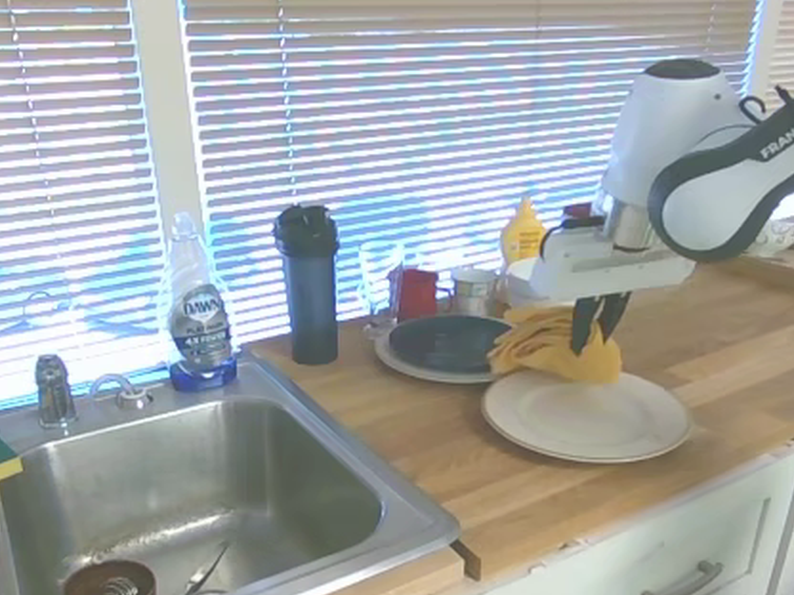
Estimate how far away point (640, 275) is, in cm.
86.0
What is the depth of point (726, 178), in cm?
62.6
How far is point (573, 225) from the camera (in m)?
0.801
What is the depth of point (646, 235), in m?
0.787
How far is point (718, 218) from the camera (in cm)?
63.8
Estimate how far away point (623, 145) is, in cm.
74.8
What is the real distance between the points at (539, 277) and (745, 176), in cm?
25.0
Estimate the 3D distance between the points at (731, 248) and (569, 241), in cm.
18.5
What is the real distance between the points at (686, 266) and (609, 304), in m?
0.093
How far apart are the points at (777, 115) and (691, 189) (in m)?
0.081
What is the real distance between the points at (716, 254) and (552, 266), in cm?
18.4
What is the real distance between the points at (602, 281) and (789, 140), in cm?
27.6
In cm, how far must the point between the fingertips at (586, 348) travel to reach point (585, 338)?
3.4
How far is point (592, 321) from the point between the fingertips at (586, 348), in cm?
5.5
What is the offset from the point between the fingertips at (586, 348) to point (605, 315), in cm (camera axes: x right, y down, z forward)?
1.1, -3.7, -4.0
